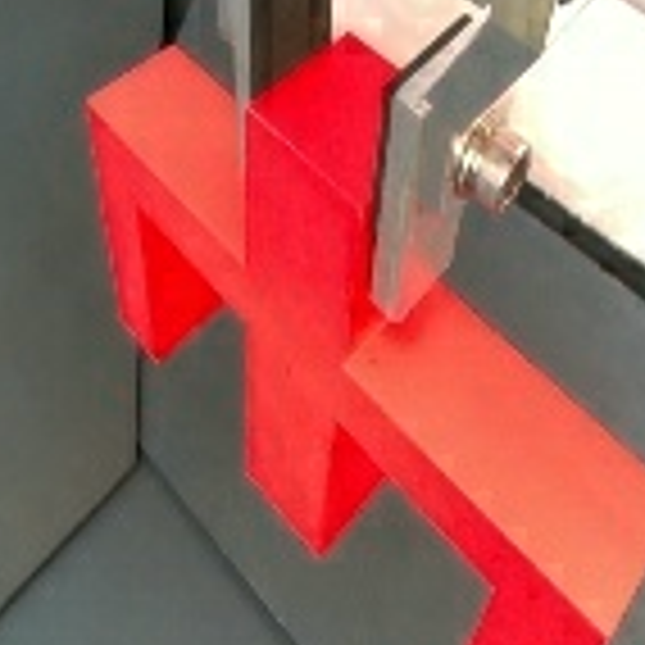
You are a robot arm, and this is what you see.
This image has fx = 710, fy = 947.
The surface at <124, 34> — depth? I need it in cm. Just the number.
41.2
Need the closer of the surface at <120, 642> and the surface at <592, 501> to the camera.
surface at <592, 501>
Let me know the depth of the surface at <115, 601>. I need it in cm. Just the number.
37.9
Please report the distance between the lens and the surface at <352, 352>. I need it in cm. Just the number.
15.8
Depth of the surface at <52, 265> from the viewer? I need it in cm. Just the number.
38.5
